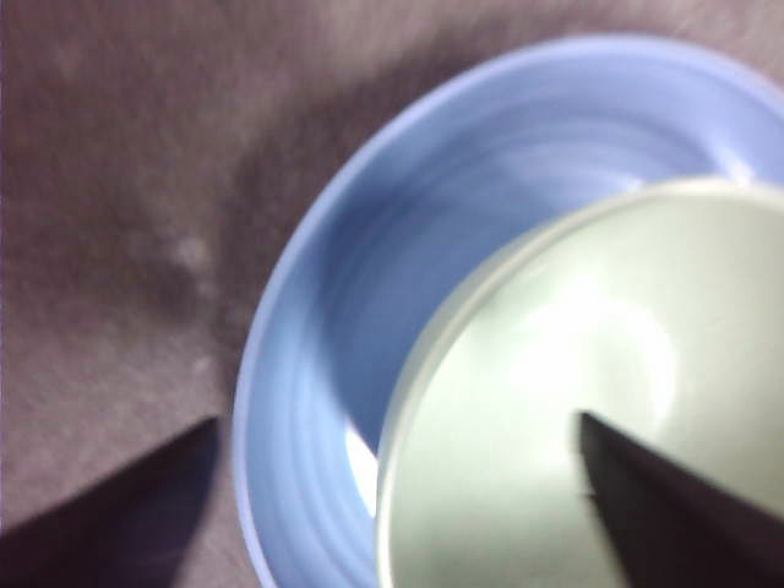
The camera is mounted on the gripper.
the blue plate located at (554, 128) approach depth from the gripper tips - 5.7 cm.
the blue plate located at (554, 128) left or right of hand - Right.
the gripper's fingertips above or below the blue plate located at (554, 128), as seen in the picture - Below.
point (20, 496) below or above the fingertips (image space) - Below.
